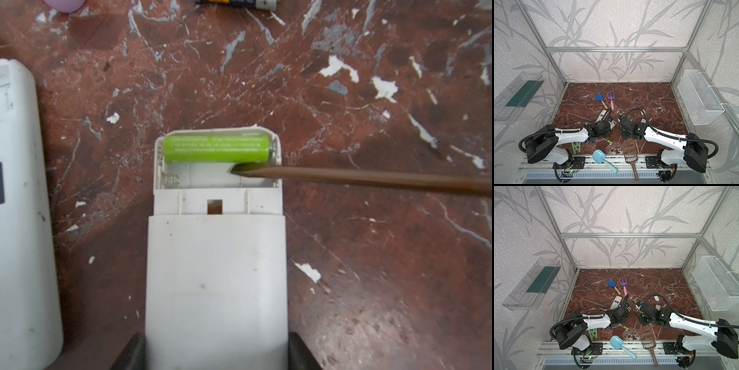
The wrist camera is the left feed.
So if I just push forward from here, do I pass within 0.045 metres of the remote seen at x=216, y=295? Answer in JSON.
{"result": true}

